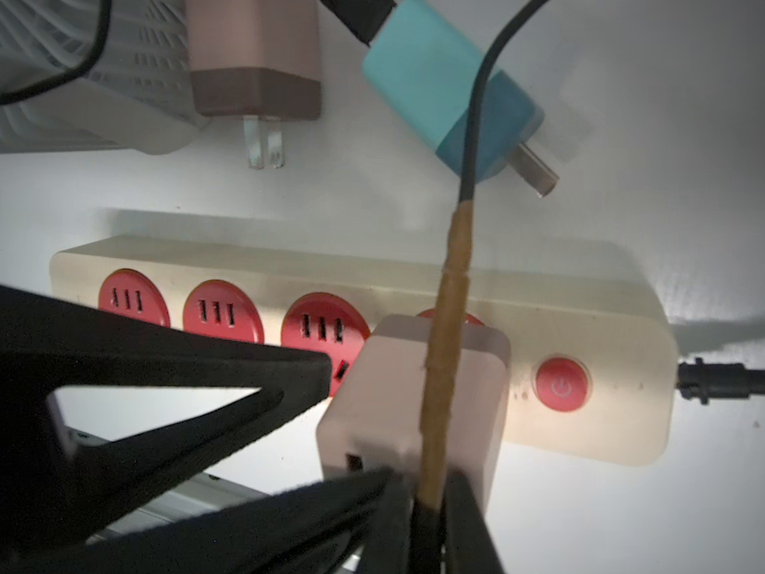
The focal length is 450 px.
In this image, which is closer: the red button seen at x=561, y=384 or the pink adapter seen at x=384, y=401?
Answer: The pink adapter.
